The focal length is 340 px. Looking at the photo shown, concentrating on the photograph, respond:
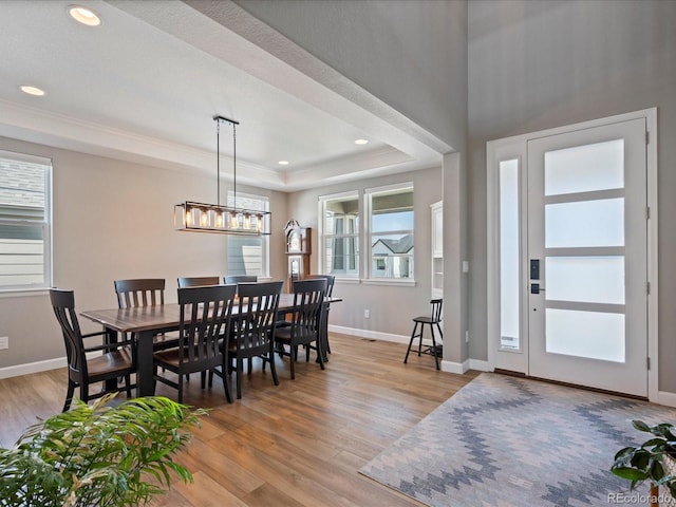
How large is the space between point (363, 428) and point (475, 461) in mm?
789

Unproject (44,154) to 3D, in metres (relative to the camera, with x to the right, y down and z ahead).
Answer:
(-3.42, -1.15, 4.02)

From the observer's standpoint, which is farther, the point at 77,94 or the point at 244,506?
the point at 77,94

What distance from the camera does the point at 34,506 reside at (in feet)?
1.98

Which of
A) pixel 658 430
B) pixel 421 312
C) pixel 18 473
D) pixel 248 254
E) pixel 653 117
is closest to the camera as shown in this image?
pixel 18 473

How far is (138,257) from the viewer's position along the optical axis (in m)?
4.72

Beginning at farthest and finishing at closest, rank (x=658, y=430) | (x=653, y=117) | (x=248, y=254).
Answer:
(x=248, y=254)
(x=653, y=117)
(x=658, y=430)

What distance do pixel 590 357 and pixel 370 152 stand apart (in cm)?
359

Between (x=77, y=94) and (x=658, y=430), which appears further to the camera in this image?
(x=77, y=94)

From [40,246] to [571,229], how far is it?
581 centimetres

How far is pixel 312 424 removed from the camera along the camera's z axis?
263cm

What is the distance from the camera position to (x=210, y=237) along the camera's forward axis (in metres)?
5.50

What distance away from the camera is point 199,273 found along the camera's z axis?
5.38 meters

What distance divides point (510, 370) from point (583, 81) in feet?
9.76

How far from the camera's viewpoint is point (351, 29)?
2.23 m

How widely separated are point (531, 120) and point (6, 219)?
19.0ft

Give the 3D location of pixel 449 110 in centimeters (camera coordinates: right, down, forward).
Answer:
(116, -149, 359)

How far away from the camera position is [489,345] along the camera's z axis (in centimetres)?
383

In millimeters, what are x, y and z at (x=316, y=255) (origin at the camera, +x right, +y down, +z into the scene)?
(-396, 29, 6297)

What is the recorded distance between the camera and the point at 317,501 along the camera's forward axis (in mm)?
1796

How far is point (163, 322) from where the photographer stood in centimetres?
280

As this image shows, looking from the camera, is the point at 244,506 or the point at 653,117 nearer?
the point at 244,506

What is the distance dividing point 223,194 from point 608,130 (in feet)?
16.6
